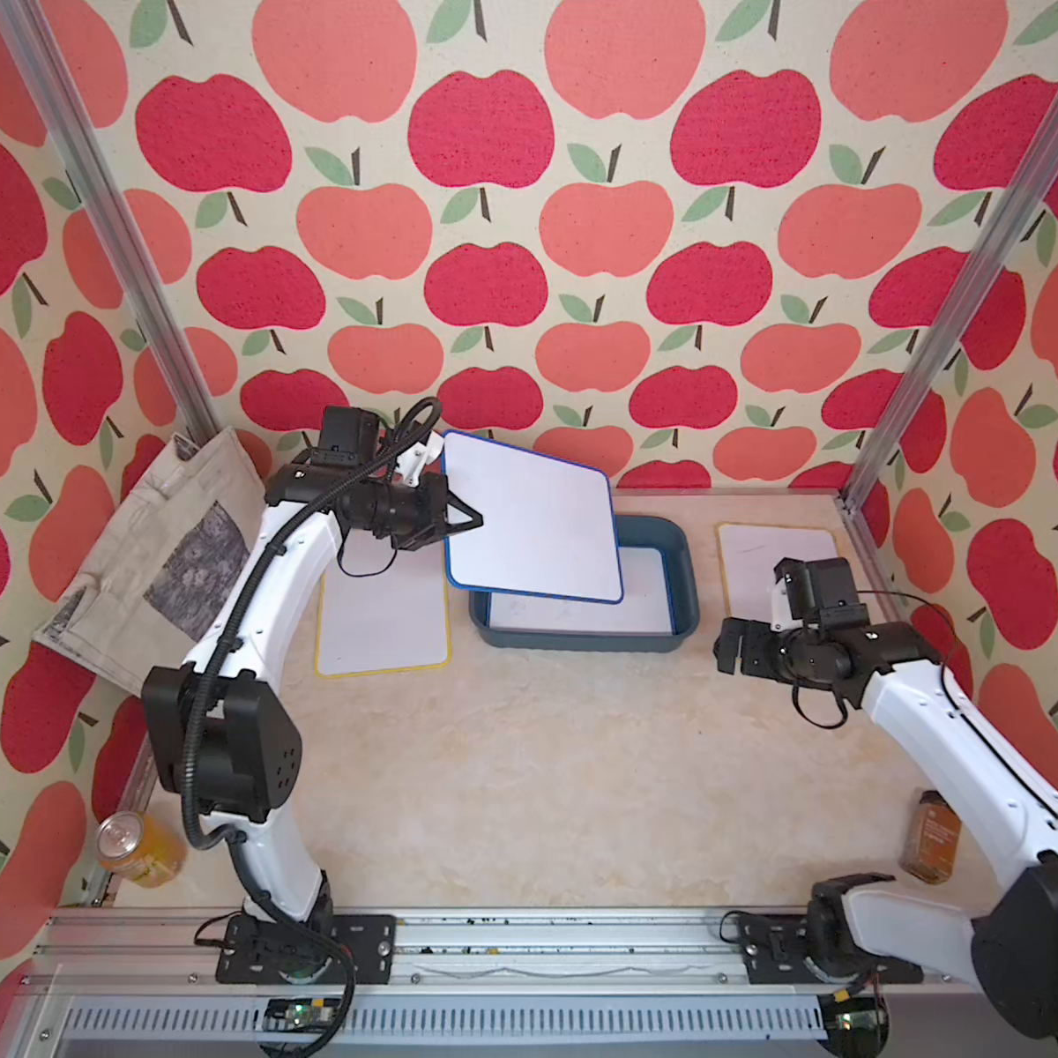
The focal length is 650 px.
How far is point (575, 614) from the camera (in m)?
1.045
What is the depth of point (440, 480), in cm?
79.5
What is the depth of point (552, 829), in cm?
84.1
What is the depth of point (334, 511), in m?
0.593
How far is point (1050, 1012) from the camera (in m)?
0.405
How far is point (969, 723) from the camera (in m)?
0.502
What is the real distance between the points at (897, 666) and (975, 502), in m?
0.557
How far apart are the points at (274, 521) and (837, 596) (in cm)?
54.4
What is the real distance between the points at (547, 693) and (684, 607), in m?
0.262
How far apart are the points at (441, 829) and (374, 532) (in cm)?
41.0
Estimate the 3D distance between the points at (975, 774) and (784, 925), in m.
0.409
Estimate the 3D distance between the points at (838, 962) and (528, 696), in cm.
48.2
